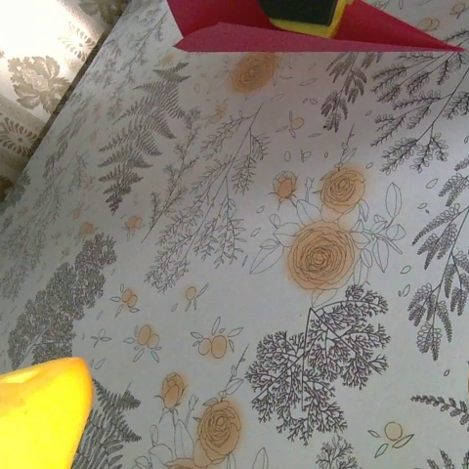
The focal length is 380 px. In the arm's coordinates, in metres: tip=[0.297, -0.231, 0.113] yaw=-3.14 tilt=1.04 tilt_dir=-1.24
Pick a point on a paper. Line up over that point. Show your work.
Paper: at (382, 36)
Spot straight below the gripper: (383, 402)
Gap right in the picture ~ 0.038 m
Gap up in the picture ~ 0.172 m
Picture right, in the arm's axes = (cos(yaw), sin(yaw)) = (cos(-3.14), sin(-3.14)) = (-1.000, -0.002)
Picture up, in the arm's axes = (-sin(yaw), cos(yaw)) = (0.002, -1.000)
Move = gap right * picture right + gap up * picture up = 0.038 * (-1.000, -0.002) + 0.172 * (0.002, -1.000) = (-0.038, -0.172) m
Goal = tip + move = (0.297, -0.231) + (-0.038, -0.172) = (0.259, -0.403) m
Distance to move = sqrt((-0.038)**2 + (-0.172)**2) = 0.176 m
Lined up before the move (within 0.02 m)? 0.176 >= 0.02, so no
